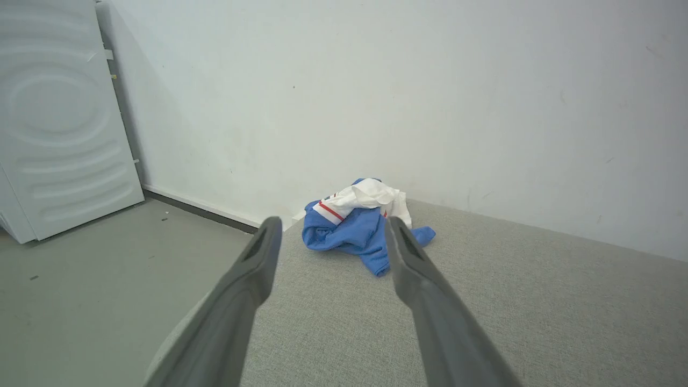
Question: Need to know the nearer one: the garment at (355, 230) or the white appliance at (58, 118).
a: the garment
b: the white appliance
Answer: a

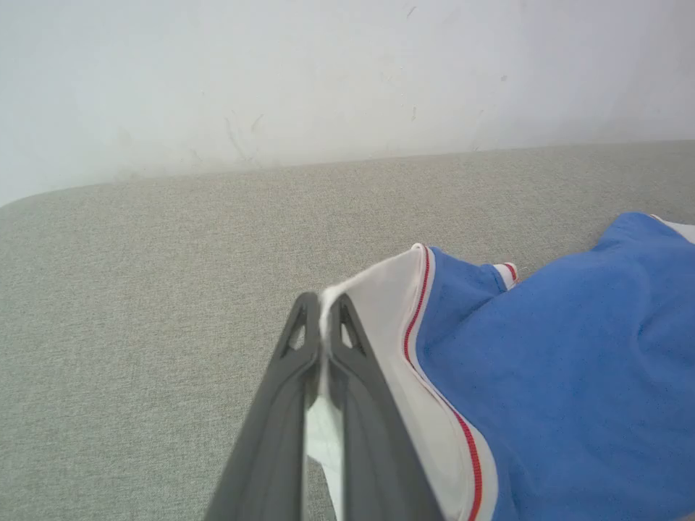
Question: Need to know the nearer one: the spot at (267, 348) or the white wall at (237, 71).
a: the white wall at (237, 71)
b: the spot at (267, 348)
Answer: b

